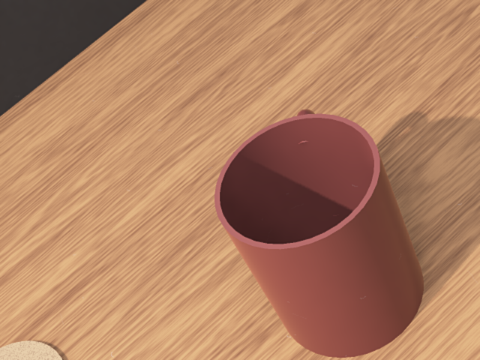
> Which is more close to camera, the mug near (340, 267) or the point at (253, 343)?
mug near (340, 267)
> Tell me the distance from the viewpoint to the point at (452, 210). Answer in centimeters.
54.4
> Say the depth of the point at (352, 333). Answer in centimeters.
48.4
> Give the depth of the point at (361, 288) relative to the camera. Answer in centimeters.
45.8
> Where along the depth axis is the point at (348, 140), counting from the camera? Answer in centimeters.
47.9
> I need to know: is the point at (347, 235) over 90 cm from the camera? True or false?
false
